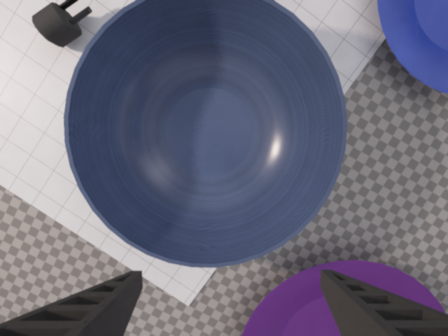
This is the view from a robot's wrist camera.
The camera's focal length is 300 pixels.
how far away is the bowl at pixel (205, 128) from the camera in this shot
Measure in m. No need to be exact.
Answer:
0.26 m
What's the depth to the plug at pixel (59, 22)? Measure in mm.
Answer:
222 mm
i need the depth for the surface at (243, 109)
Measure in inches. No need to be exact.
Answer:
10 in
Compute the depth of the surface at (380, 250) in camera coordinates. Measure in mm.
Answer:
280 mm
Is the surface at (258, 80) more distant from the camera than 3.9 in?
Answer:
yes
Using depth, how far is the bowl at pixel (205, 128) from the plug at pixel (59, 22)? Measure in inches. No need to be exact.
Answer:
5 in
